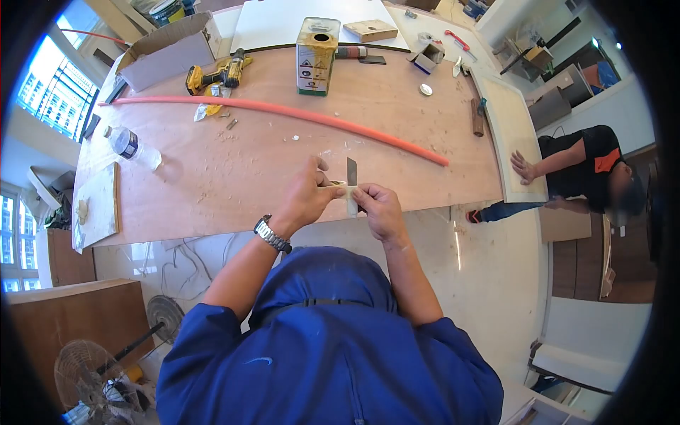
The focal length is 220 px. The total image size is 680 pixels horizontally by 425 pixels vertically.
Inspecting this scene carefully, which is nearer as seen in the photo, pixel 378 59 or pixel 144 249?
pixel 378 59

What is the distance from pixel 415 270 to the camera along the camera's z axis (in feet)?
1.21

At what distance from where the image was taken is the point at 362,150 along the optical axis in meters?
0.65

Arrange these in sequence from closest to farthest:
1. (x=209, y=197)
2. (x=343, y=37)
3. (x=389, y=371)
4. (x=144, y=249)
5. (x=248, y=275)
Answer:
(x=389, y=371) < (x=248, y=275) < (x=209, y=197) < (x=343, y=37) < (x=144, y=249)

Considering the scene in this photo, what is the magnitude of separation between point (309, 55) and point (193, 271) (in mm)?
1427

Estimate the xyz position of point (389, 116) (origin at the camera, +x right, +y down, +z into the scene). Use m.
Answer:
(0.196, -0.335, 0.676)

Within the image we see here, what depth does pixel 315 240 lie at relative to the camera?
54.58 inches

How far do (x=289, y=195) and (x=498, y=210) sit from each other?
5.176 feet

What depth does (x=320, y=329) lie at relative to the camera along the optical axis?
0.750 feet

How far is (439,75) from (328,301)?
3.252 ft

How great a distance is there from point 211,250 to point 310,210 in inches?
48.10

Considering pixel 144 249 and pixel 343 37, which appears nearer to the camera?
pixel 343 37

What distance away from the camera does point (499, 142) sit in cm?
70.8

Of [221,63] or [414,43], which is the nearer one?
[221,63]

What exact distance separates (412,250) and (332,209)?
0.29 m

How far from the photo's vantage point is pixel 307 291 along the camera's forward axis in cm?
31.1

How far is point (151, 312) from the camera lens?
1166 mm

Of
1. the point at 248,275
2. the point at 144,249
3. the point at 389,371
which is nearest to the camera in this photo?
the point at 389,371

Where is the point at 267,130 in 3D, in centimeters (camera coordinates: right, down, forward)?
(-20.1, -25.9, 61.8)

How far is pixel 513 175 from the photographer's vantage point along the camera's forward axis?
2.302 feet

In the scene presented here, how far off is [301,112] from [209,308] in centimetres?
60.3

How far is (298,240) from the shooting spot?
137.5 cm

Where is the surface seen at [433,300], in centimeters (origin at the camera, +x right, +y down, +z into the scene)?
(19.3, 16.4, 36.2)
